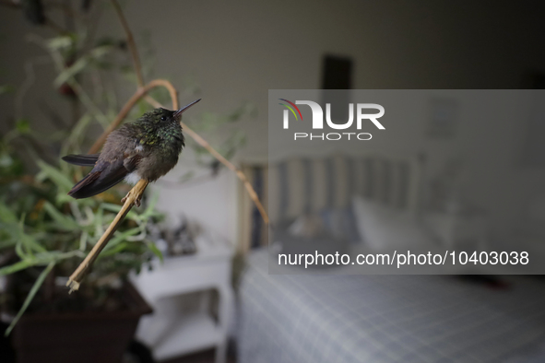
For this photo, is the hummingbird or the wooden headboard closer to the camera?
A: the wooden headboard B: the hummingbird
B: the hummingbird
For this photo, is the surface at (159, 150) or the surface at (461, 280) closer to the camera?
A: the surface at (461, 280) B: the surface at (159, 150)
B: the surface at (159, 150)
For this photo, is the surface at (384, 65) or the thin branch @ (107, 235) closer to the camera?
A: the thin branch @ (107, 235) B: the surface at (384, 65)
A: the thin branch @ (107, 235)
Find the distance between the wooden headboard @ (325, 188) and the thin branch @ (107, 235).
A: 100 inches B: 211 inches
A: 100 inches
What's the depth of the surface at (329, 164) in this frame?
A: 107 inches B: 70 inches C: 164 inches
A: 107 inches
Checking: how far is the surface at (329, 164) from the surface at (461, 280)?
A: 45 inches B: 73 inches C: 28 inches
A: 45 inches
